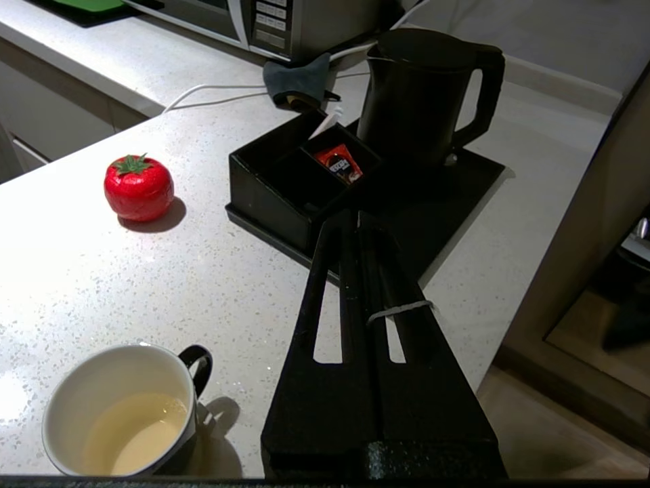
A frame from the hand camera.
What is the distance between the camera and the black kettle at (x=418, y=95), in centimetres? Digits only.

51.0

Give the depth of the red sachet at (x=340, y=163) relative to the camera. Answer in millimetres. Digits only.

566

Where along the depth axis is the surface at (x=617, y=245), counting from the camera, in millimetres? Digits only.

992

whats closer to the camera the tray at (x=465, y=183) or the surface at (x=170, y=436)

surface at (x=170, y=436)

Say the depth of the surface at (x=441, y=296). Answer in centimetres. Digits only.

49.7

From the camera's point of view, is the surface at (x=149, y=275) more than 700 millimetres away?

No

